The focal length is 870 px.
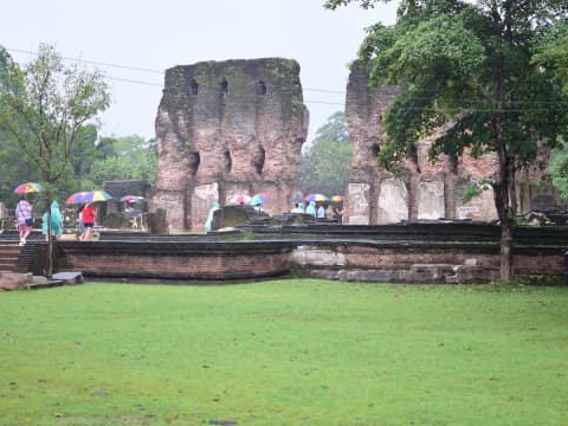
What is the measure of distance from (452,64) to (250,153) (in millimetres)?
24009

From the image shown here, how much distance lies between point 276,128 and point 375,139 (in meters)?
5.69

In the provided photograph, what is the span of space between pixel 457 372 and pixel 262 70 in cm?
3150

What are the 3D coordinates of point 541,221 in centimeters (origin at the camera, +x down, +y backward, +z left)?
(22, -2152, -633)

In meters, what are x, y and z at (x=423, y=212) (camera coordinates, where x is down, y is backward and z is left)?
(-0.02, -31.39, -5.00)

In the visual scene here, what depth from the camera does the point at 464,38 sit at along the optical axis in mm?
14710

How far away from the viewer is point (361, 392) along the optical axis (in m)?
6.58

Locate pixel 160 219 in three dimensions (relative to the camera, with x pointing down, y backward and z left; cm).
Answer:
(23, -3065, 436)

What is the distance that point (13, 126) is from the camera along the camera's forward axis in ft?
62.6

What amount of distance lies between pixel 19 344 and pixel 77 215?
2640 centimetres

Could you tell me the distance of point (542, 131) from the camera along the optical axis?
51.2 ft

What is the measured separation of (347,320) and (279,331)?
4.54ft

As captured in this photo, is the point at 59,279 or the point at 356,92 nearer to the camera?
the point at 59,279

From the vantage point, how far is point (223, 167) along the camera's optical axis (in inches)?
1533

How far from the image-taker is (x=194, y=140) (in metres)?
39.5

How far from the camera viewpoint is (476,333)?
31.8 feet

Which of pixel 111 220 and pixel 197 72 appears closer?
pixel 111 220

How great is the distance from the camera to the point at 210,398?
6.38 meters

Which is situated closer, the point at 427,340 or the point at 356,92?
the point at 427,340

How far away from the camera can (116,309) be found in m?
11.9

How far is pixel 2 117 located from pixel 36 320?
29.8 feet

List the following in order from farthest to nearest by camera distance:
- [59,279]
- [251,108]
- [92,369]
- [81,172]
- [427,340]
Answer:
1. [81,172]
2. [251,108]
3. [59,279]
4. [427,340]
5. [92,369]

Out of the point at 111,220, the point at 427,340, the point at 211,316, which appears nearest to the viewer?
the point at 427,340
